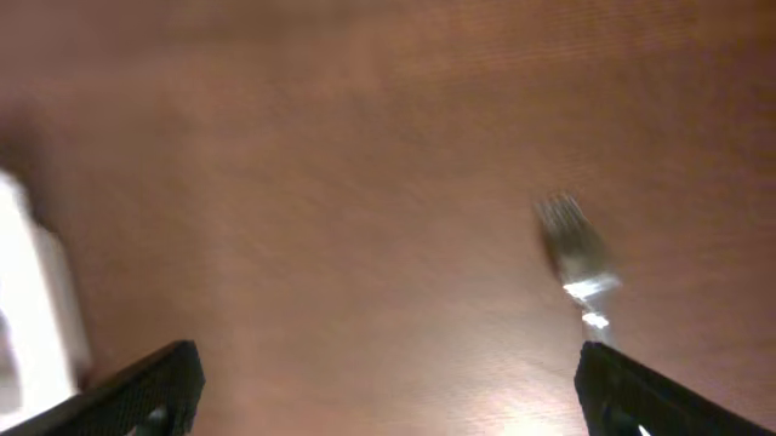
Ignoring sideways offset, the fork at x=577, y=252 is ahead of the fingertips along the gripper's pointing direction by 13.3 cm.
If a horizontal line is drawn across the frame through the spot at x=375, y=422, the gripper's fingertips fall above it.
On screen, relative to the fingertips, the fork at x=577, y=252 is higher.
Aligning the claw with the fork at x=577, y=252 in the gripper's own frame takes 11.4 cm right and 4.5 cm down.
